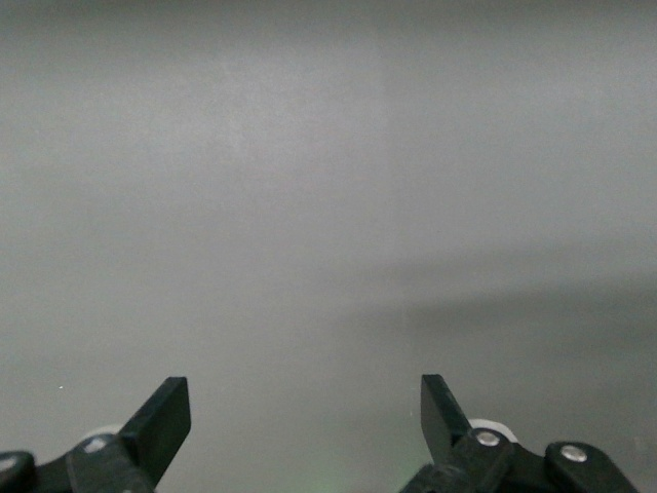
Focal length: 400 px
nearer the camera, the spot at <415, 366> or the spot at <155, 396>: The spot at <155, 396>
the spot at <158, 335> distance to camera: 24 in
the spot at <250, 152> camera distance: 22 in
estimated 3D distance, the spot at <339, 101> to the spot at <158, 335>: 18 in
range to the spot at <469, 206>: 23 in
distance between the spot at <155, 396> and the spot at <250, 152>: 19 in
